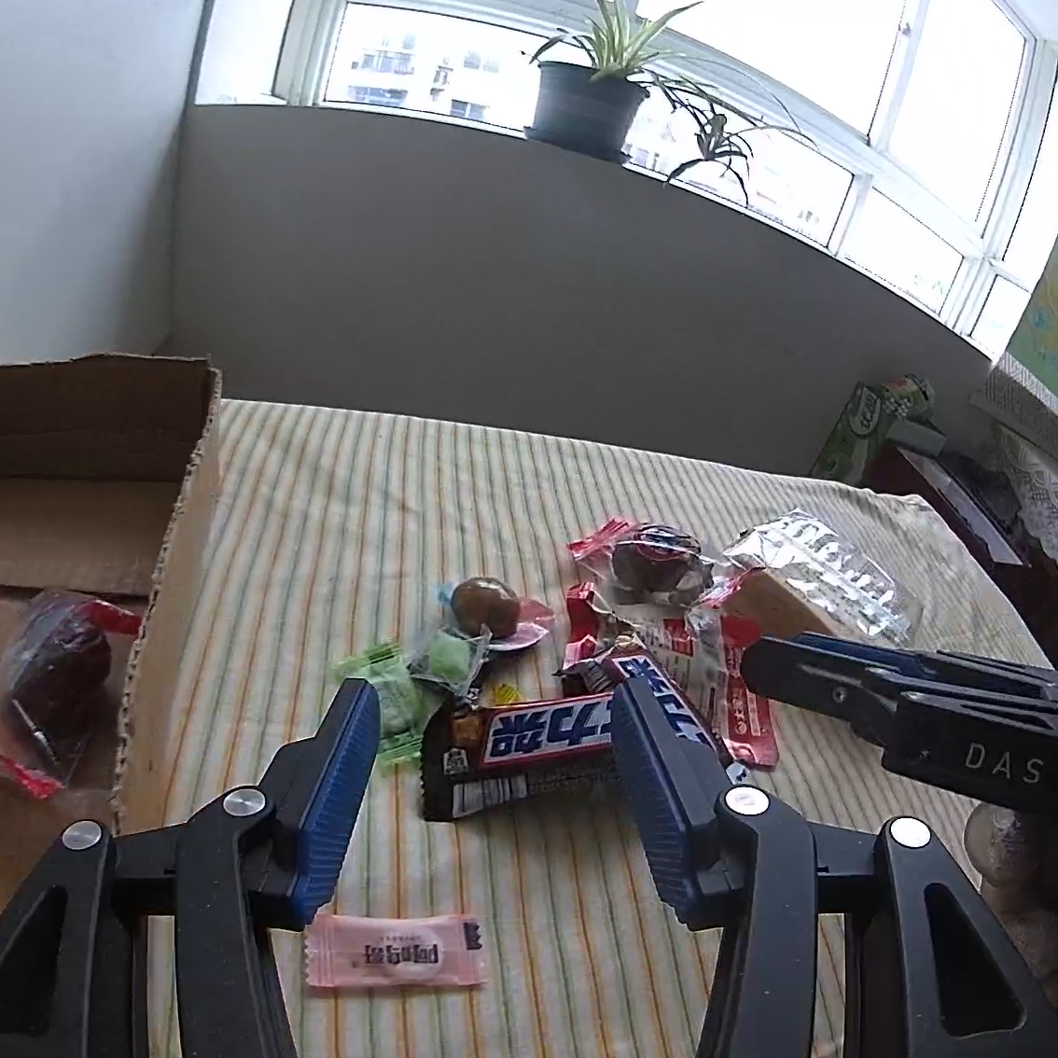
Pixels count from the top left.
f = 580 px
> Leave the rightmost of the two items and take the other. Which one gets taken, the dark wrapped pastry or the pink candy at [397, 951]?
the dark wrapped pastry
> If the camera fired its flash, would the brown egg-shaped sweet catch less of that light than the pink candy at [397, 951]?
yes
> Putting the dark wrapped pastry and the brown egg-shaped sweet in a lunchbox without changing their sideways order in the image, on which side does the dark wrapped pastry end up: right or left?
left
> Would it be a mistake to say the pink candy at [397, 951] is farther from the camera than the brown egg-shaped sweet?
yes
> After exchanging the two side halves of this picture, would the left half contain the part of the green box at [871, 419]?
yes
